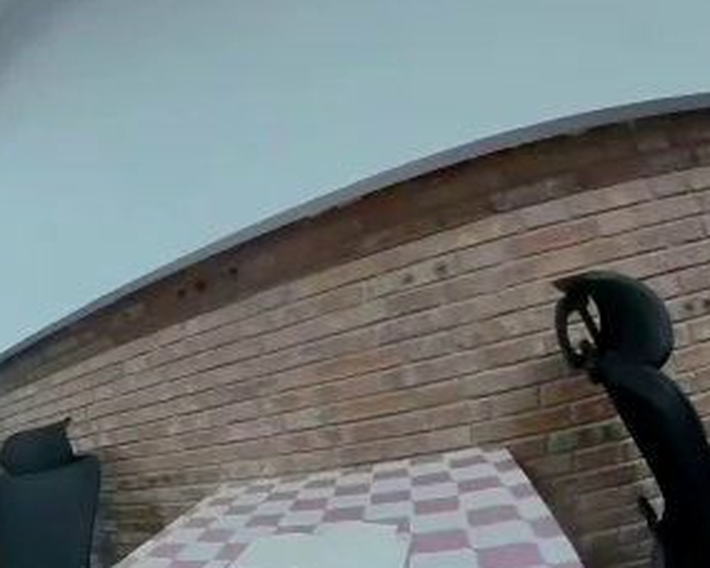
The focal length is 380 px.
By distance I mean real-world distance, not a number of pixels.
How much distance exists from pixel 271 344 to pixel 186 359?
291mm

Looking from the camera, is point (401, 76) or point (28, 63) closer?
point (401, 76)

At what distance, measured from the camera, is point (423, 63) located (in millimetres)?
915

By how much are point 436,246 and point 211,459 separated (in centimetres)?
88.0

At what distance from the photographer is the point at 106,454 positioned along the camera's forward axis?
1.076 meters

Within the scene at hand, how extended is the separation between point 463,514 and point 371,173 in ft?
2.346

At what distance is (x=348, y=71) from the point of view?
3.083 feet

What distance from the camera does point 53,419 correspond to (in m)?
1.134

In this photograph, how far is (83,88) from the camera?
109.4cm

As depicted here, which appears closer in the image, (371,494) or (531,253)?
(371,494)

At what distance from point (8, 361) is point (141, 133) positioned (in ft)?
4.009

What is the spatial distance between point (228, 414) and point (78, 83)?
1.291 m

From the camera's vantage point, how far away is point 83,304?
1003 millimetres

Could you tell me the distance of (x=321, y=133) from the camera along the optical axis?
3.062ft

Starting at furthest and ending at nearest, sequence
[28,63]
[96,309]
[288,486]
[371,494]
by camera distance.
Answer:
1. [28,63]
2. [96,309]
3. [288,486]
4. [371,494]

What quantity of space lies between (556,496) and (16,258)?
1921 mm

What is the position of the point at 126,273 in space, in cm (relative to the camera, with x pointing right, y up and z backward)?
(-65.4, 5.8, -98.4)

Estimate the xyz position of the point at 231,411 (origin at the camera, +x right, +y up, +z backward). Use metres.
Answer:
(-0.351, -0.369, -1.022)

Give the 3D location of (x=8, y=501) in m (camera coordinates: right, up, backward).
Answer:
(-1.129, -0.694, -0.759)

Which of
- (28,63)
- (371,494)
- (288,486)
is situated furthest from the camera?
(28,63)

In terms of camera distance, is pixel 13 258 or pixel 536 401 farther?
pixel 13 258

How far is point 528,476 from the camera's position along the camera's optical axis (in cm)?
88.8

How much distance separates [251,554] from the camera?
1.711ft
